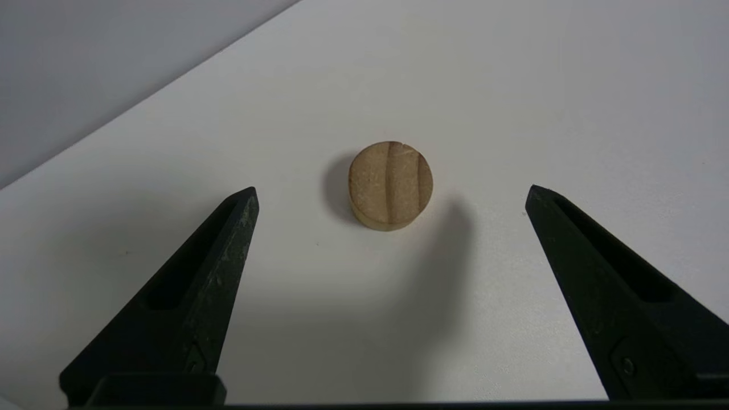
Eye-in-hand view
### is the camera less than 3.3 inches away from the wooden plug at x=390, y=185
no

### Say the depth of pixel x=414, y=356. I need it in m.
Its depth is about 0.150 metres.

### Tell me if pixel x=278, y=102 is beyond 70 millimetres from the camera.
yes

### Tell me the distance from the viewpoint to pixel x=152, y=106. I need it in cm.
I'd estimate 17.3 centimetres.

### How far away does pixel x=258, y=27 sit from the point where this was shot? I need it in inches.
Pixel x=258, y=27 sits about 7.3 inches away.

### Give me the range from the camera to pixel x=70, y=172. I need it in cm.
Roughly 16.5 centimetres.

